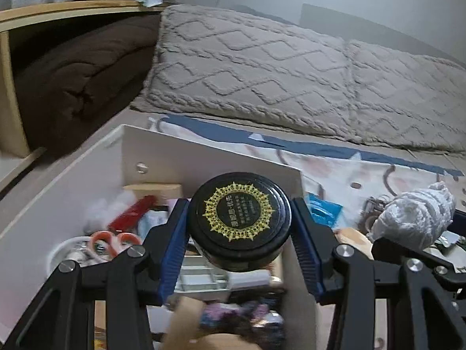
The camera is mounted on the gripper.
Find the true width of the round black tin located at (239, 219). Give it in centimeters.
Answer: 4.5cm, roughly.
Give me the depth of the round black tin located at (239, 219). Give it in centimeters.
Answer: Approximately 10.1cm.
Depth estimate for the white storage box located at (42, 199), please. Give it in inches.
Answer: Roughly 6.7in from the viewpoint.
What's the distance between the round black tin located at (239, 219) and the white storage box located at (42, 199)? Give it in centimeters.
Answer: Just about 19.9cm.
